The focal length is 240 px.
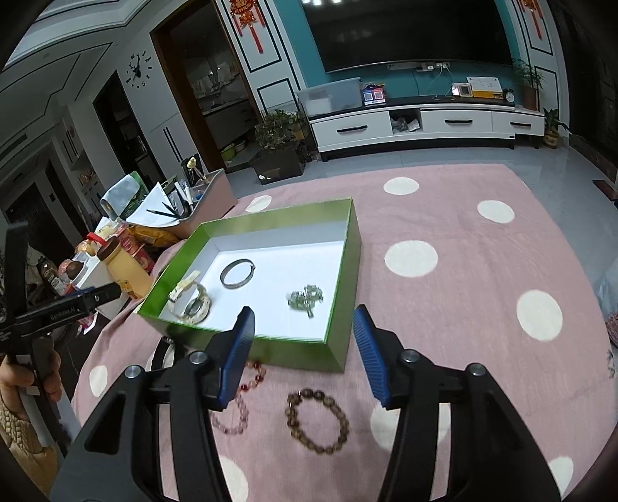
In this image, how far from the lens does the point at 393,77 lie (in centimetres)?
144.4

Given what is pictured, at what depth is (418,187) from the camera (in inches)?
16.05

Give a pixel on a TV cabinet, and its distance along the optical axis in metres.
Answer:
(425, 124), 1.385 metres

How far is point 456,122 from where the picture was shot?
128.3 centimetres

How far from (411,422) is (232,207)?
2.017ft

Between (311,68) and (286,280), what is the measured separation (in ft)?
6.48

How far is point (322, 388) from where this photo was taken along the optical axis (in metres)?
0.20

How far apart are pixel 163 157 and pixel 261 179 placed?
5.733 feet

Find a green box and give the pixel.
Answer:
(350, 247)

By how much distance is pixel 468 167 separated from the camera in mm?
399

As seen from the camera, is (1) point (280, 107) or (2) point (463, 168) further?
(1) point (280, 107)

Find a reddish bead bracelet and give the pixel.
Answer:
(241, 402)

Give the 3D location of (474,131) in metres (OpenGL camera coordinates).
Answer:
(1.267, 0.890, -1.276)

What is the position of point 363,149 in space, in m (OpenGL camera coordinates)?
(0.449, 0.790, -1.698)

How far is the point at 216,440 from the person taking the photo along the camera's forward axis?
17.8 centimetres

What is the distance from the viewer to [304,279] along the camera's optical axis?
1.055 ft

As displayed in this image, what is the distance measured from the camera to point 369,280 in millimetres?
287

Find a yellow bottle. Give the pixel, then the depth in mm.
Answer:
(126, 272), 380 mm

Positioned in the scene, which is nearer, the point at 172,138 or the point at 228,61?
the point at 172,138

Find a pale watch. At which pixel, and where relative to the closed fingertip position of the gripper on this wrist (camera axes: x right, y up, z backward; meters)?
(191, 301), offset (-0.178, -0.043, -0.206)

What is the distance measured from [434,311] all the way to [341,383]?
0.408 ft

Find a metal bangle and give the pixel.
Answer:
(238, 272)

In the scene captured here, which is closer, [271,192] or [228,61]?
[271,192]
